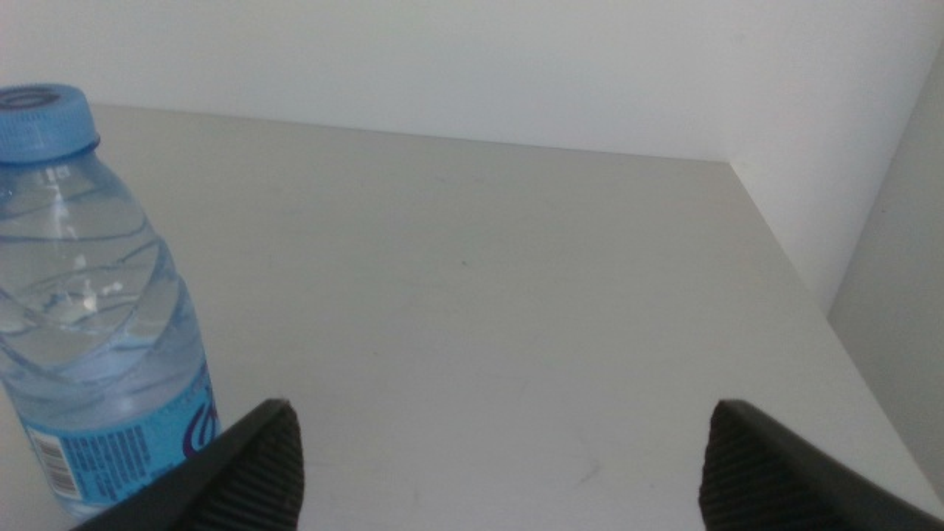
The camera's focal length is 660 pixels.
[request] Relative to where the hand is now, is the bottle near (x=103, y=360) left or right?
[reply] left
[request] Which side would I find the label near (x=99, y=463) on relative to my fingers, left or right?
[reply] left
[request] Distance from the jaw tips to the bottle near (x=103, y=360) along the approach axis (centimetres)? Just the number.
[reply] 8.4
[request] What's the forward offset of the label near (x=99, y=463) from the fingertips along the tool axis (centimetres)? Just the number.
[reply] 8.8
